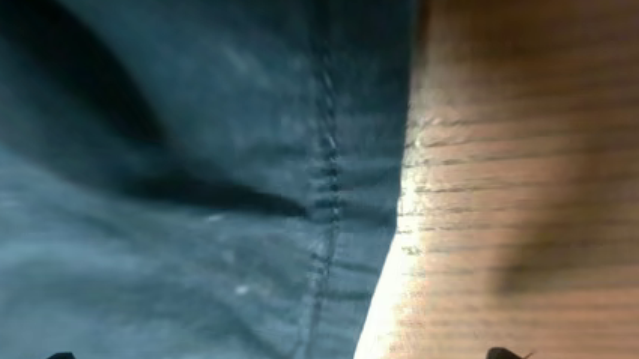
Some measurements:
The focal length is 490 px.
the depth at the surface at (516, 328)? around 11.2 cm
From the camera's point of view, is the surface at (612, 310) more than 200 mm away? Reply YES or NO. NO
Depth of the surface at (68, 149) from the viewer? around 10.6 cm
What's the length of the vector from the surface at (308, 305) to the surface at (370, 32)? around 6.8 cm
